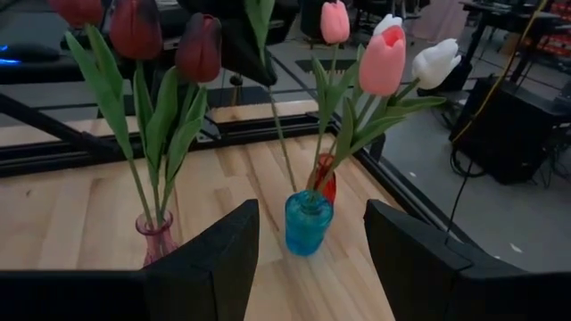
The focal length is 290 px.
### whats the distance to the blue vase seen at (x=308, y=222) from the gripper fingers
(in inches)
roughly 11.2 in

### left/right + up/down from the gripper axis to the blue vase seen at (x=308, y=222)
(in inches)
0.6 in right, 6.1 in down

